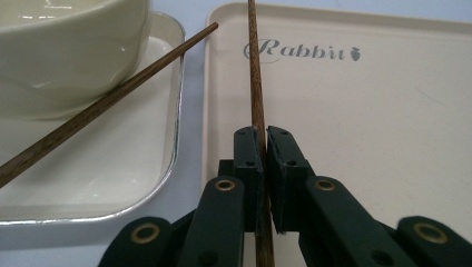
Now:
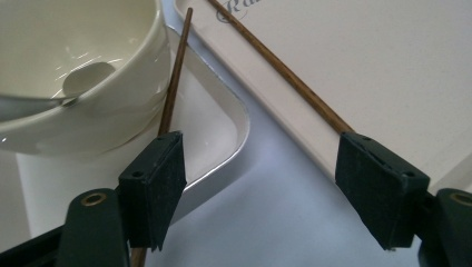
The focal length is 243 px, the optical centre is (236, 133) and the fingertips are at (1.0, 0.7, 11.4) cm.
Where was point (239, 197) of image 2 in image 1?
out of view
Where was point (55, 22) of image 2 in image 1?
out of view
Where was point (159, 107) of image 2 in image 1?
[82, 105]
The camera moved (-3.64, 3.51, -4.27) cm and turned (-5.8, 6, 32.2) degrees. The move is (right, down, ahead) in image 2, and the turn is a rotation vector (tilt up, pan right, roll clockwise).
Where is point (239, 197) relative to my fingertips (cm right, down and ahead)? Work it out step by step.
In image 1: out of view, so can't triangulate
Depth: about 13.7 cm
Right of the camera = (x - centre x) * depth / focal length = (239 - 236) * 13.7 / 243 = 0.2 cm
Down from the camera = (y - centre y) * depth / focal length = (197 - 133) * 13.7 / 243 = 3.6 cm
From the fingertips = (right, down, depth) - fingertips = (0.2, 3.6, 13.7) - (1.0, 0.7, 11.4) = (-0.8, 2.9, 2.3) cm
Is that point where the fingertips would close? no
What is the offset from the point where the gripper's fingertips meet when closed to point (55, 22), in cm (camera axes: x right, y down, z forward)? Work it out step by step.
In image 1: out of view, so can't triangulate
Depth: about 16.0 cm
Right of the camera: about -12.1 cm
Down from the camera: about -7.4 cm
From the fingertips = (right, down, depth) - fingertips = (-12.1, -7.4, 16.0) - (1.0, 0.7, 11.4) = (-13.1, -8.1, 4.6) cm
Is that point where the fingertips would close? no
